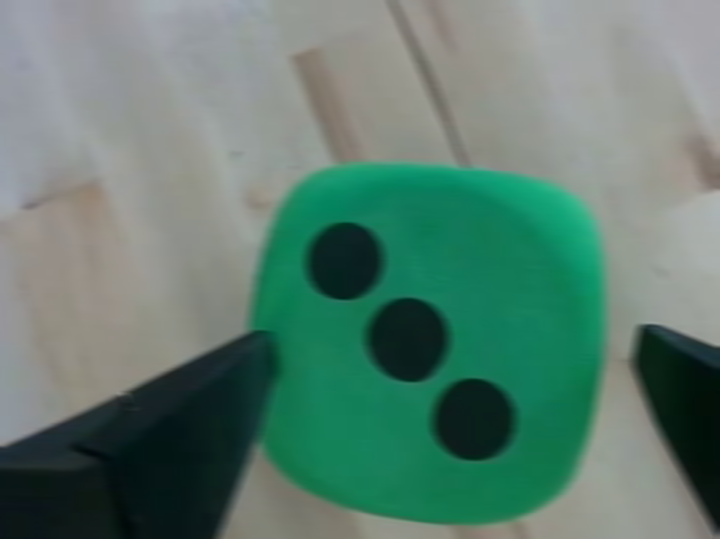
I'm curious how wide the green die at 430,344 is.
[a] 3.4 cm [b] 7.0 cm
b
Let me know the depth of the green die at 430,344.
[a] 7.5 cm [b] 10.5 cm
b
